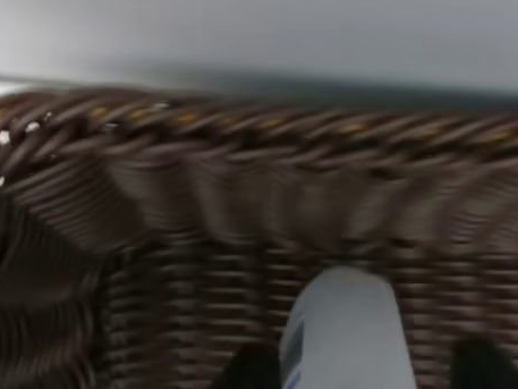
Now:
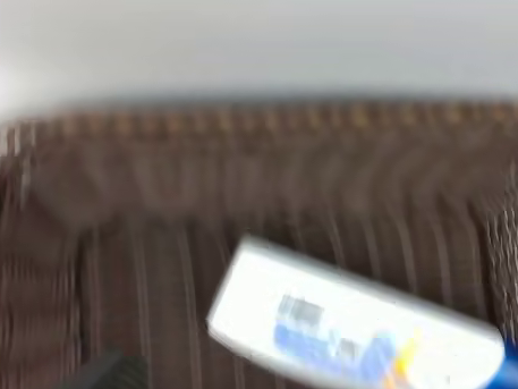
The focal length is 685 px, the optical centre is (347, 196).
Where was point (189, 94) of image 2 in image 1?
[290, 69]
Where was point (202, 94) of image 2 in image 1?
[309, 70]
